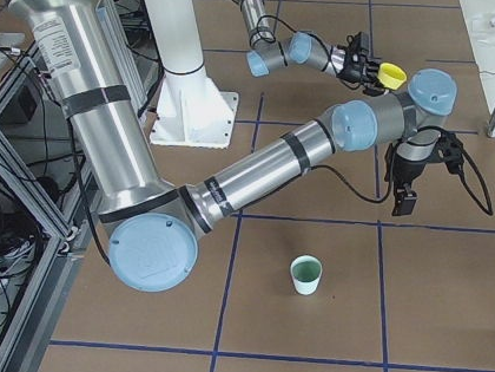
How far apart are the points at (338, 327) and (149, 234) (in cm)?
60.2
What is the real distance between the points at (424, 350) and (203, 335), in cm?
52.9
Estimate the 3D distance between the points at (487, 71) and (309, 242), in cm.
119.9
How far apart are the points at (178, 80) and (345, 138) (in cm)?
81.1
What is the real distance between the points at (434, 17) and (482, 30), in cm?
26.7
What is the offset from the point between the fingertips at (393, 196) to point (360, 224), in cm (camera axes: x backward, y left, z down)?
-27.4, 3.3, 5.8
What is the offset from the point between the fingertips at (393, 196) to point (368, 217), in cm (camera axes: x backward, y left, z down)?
-29.5, 0.7, 3.7
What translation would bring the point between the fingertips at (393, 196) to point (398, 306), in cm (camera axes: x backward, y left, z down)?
-13.2, -4.4, 26.4
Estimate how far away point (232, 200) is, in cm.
77.5
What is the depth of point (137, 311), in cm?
108.5
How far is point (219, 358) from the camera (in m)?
1.017
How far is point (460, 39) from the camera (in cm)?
177.4
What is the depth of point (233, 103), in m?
1.522
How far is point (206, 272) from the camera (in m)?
1.148
